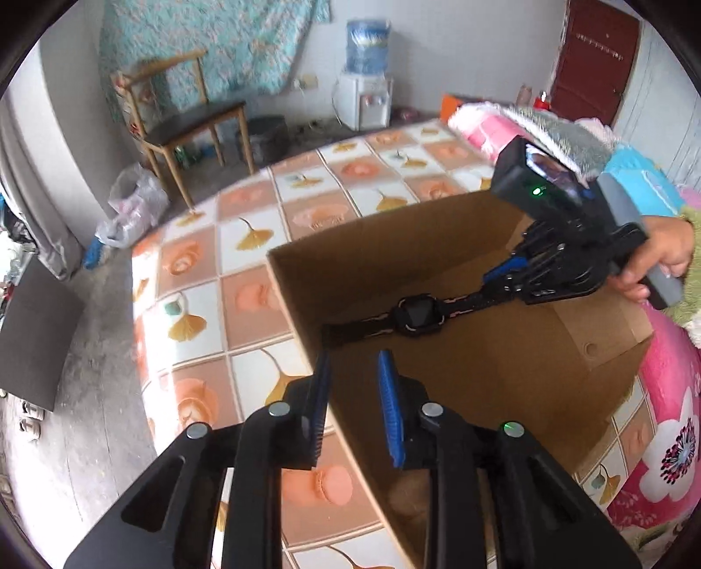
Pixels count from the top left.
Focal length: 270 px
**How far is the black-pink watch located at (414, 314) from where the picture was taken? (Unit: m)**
about 0.25 metres

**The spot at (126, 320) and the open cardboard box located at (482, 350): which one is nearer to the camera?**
the open cardboard box located at (482, 350)

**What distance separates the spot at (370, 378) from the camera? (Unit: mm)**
about 223 millimetres

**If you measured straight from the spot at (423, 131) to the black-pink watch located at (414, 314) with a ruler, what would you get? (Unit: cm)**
about 44 centimetres

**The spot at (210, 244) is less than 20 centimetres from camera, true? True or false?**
false

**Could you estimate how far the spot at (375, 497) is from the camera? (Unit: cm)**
about 9 centimetres

